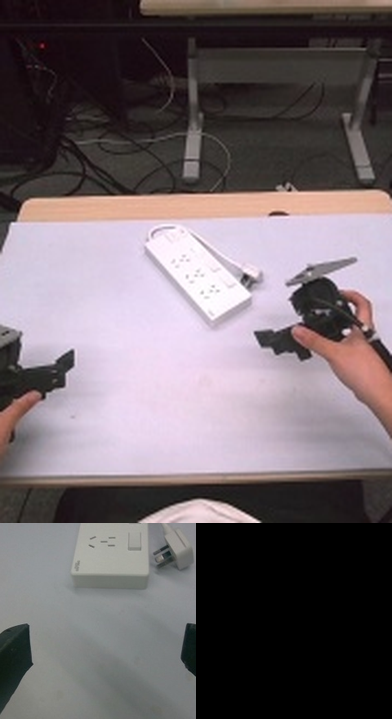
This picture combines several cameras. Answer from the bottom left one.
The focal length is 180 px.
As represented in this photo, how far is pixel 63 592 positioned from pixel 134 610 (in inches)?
3.41

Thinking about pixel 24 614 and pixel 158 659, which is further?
pixel 24 614

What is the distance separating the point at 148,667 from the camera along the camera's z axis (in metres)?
0.172

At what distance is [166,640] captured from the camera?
18.1cm

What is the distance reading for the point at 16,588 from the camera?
0.227 meters

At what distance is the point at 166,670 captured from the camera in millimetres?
169

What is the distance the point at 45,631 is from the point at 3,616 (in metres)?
0.060

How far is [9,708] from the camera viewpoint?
167mm

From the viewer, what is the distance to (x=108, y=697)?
0.164 meters

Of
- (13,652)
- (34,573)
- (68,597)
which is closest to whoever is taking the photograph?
(13,652)

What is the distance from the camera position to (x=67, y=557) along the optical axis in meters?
0.241

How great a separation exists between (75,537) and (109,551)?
7.9cm

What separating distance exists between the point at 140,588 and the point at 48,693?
149 mm

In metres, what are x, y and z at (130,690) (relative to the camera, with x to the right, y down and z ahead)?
(0.029, 0.064, 0.165)

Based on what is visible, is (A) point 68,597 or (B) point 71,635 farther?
(A) point 68,597

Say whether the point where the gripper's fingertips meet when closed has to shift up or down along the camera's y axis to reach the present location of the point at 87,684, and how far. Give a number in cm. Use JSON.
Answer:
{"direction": "down", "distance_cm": 5.5}

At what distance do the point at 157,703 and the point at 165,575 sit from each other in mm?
140

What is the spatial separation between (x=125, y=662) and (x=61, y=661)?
0.212 feet

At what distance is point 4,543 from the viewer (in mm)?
266

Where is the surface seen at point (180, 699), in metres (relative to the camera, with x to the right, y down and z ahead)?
(0.072, 0.069, 0.158)

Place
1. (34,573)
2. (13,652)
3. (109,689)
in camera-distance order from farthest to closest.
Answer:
1. (34,573)
2. (109,689)
3. (13,652)

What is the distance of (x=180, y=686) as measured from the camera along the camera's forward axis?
0.534 ft

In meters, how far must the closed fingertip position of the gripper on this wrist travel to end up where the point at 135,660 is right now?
0.078

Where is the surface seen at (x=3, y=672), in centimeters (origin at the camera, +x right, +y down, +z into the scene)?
(-3.8, 2.1, 6.9)

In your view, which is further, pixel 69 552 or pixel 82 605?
pixel 69 552

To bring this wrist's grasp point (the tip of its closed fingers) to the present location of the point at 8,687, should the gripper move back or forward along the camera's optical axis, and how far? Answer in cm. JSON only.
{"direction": "back", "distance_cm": 4.0}

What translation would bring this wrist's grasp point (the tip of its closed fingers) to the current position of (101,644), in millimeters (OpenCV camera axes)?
(-1, 18, 73)
